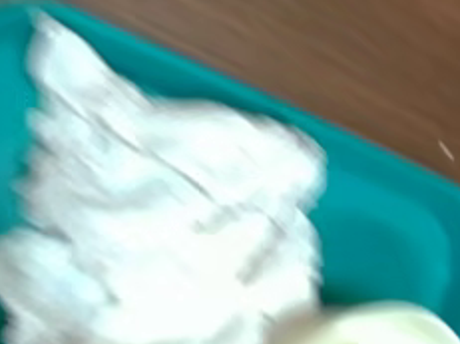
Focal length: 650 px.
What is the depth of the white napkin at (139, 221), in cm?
28.4
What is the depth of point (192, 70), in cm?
27.1
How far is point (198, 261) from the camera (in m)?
0.26
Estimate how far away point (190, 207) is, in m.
0.26
